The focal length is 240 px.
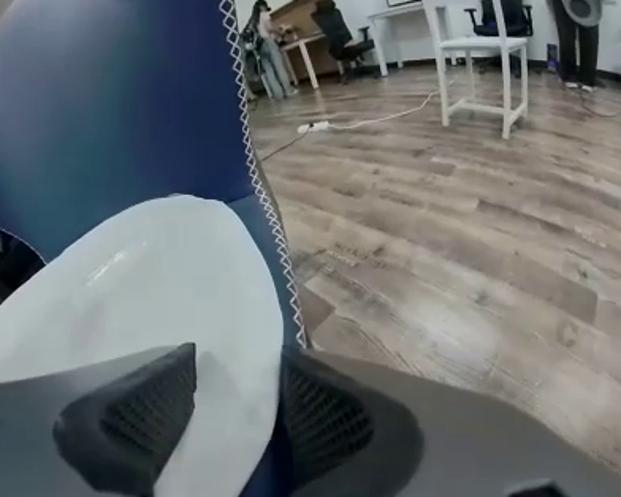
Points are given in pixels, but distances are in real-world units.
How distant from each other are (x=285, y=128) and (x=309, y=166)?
727mm

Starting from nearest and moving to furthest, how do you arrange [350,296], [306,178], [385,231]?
[350,296]
[385,231]
[306,178]

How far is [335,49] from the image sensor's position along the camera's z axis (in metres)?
2.108

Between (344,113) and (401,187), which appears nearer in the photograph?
(401,187)

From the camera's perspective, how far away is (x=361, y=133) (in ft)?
3.674

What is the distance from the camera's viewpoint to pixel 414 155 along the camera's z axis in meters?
0.864

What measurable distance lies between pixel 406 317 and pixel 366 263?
6.26 inches

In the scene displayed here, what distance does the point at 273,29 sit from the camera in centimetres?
216.0

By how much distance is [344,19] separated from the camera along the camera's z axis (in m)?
2.050

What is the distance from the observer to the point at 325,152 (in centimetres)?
106.4

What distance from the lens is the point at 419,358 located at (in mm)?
407

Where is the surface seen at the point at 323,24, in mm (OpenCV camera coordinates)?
(280, -2268, 1934)

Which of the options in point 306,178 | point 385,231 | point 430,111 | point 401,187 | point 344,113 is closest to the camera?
point 385,231

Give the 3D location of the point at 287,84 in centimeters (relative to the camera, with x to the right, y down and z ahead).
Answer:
(-18.7, -197.2, 253.1)

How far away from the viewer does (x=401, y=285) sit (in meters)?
0.518

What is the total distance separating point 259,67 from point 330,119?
177.3cm

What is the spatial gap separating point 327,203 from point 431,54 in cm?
249.8

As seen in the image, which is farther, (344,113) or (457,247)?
(344,113)

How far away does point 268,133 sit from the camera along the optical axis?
158.0 cm

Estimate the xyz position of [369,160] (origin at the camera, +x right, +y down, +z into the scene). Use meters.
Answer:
(0.239, -0.334, 0.912)

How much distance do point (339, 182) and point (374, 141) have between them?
13.51 inches

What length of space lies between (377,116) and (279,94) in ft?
6.378
